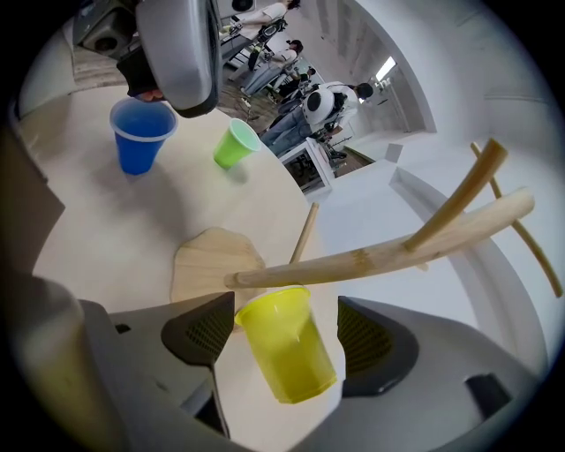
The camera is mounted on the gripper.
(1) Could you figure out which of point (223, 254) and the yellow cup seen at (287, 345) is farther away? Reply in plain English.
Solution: I think point (223, 254).
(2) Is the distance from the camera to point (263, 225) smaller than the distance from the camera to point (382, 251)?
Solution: No.
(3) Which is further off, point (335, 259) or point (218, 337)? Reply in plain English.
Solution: Point (335, 259) lies farther out.
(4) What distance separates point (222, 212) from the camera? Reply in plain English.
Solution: 219 mm or so.
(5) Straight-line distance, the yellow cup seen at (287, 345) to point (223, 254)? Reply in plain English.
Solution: Just about 151 mm.
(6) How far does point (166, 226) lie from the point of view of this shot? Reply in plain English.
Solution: 138 mm or so.
